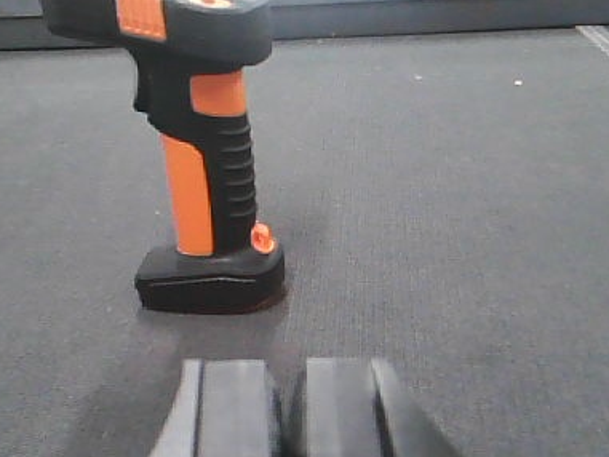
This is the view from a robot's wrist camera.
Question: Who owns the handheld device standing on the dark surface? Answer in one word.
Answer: Unknown

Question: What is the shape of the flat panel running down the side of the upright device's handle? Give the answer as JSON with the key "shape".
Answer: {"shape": "rectangle"}

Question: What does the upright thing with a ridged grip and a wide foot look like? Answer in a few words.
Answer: A handheld scanner gun

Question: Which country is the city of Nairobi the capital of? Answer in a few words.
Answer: Kenya

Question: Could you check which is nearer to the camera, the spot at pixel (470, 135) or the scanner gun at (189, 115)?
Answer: the scanner gun at (189, 115)

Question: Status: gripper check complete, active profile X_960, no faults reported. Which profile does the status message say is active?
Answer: The active profile is X_960.

